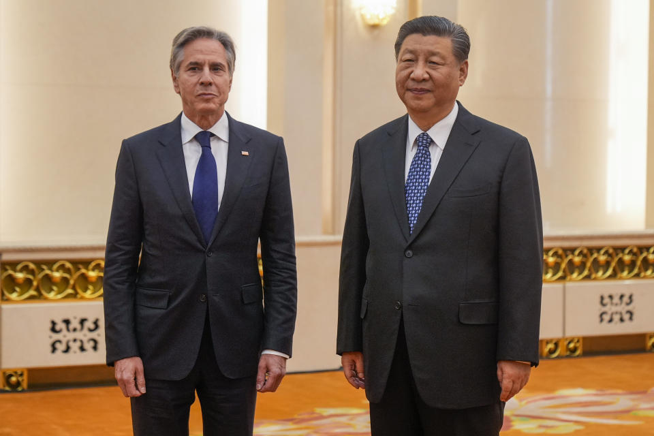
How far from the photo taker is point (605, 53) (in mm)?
7035

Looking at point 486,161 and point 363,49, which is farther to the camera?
point 363,49

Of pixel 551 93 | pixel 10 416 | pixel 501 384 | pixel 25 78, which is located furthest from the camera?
pixel 551 93

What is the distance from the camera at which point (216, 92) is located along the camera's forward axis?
239 cm

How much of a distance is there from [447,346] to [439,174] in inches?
19.2

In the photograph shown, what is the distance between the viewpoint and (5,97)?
18.6ft

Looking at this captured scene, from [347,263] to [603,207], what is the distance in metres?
5.28

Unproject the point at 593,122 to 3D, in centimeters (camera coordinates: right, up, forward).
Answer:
(238, 85, 705)

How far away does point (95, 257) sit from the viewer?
517 cm

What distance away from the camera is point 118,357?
233cm

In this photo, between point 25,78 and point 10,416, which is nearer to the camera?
point 10,416

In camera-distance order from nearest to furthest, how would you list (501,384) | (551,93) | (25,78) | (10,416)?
(501,384)
(10,416)
(25,78)
(551,93)

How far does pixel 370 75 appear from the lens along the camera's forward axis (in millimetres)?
6059

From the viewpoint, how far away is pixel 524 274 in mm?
2195

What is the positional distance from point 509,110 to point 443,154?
15.7 feet

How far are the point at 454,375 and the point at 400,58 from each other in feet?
3.03

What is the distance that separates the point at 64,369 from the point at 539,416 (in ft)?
10.1

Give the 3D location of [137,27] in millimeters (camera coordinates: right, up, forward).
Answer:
(-1414, 1419, 5883)

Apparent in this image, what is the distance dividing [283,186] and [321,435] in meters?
2.10

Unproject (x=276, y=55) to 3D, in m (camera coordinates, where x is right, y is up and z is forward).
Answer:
(-0.38, 1.23, 5.96)

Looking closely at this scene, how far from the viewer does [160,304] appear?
238cm

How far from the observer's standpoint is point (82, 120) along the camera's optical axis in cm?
580

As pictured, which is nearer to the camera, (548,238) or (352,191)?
(352,191)
